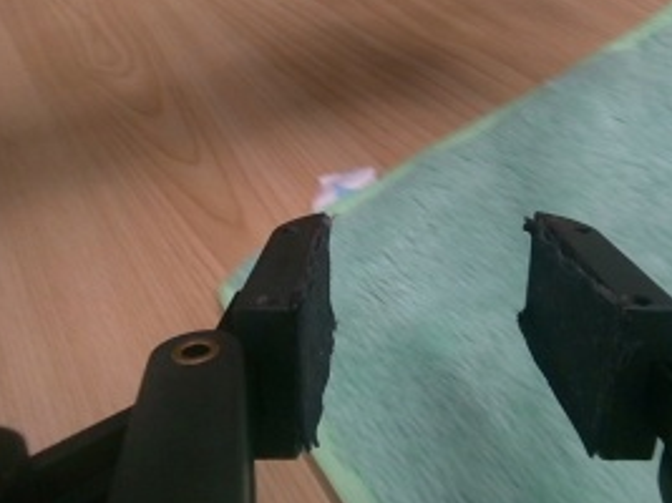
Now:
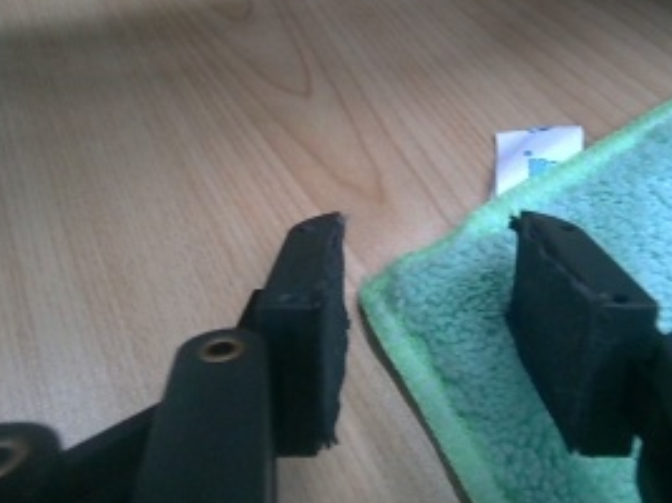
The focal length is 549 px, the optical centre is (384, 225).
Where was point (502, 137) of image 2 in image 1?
[323, 179]
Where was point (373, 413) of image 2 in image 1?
hidden
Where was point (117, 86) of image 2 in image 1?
[60, 169]
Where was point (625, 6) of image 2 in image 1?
[425, 79]
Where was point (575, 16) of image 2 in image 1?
[389, 89]
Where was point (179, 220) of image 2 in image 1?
[102, 253]
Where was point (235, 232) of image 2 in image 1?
[139, 257]
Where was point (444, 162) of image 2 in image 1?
[286, 197]
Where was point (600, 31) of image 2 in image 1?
[405, 98]
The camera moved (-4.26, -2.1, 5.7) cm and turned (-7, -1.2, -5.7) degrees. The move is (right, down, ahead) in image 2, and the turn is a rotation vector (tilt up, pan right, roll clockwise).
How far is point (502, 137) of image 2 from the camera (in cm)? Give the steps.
Same point in image 1: (323, 179)
Lens distortion: small
Corrected for the turn = (323, 179) rotated by (7, 1.2, 5.7) degrees = (342, 105)
Parallax in x = 342 - 502 = -160 px
Pixels from centre = 342 - 384 = -42 px
Depth = (focal length * move right - pixels from centre * move ahead) / parallax = (549 * (-4.26) - (-42) * 5.7) / (-160) = (-2338.74 - (-239.4)) / (-160) = -2099.34 / (-160) = 13.1 cm
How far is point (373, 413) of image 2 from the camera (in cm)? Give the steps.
Same point in image 1: hidden, so can't triangulate
Estimated depth: about 10.2 cm
